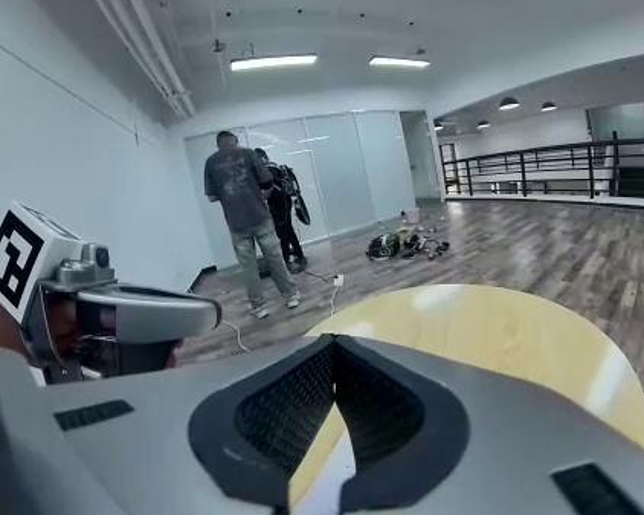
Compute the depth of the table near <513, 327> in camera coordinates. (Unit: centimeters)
The table near <513, 327> sits about 33.4 centimeters away.
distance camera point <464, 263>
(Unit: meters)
Its depth is about 1.990 meters.
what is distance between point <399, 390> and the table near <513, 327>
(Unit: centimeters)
The distance is about 42.2 centimeters.
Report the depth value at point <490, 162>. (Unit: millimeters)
The camera is 3758 millimeters from point <490, 162>.
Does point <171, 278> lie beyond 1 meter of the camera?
Yes
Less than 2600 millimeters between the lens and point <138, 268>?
Yes
